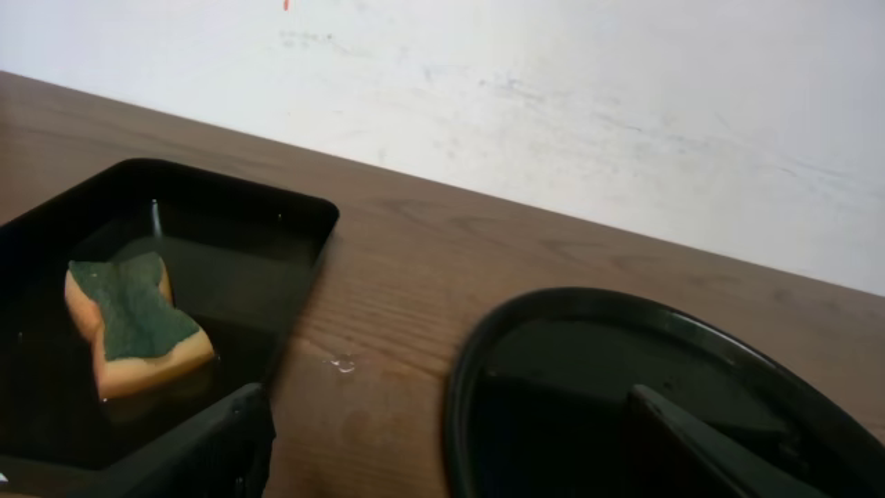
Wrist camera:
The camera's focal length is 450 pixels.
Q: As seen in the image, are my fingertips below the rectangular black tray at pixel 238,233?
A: yes
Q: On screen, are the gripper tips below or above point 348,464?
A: above
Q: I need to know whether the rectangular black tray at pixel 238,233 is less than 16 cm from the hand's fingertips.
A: no
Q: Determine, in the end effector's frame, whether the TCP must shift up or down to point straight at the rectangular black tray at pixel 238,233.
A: down
